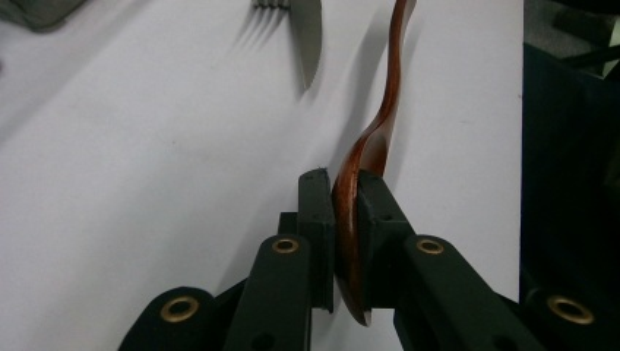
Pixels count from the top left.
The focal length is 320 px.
Comparing the surface at (x=81, y=142) and the surface at (x=573, y=89), the smaller distance from the camera belongs to the surface at (x=81, y=142).
The surface at (x=81, y=142) lies at a distance from the surface at (x=201, y=161) of about 2.3 inches.
Of the two, the surface at (x=230, y=163) and the surface at (x=307, y=59), the farther is the surface at (x=307, y=59).
The range from the camera to the surface at (x=201, y=161) is 5.9 inches.
